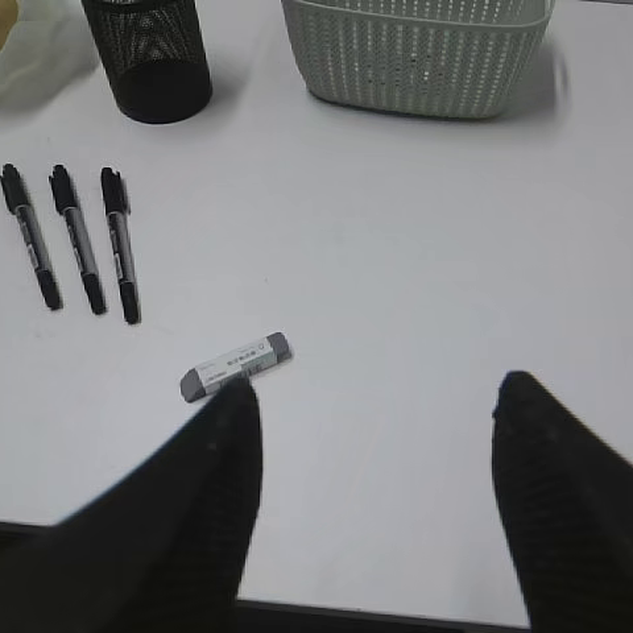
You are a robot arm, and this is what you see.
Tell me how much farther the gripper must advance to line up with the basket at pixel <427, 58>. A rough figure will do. ~40 cm
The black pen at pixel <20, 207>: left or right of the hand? Left
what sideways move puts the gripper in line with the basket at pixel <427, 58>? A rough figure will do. 4 cm right
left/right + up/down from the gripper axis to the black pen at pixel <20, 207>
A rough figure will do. 23 cm left, then 6 cm down
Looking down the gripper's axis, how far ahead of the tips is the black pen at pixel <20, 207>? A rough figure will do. ~33 cm
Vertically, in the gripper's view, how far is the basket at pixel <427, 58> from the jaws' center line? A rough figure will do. 3 cm up
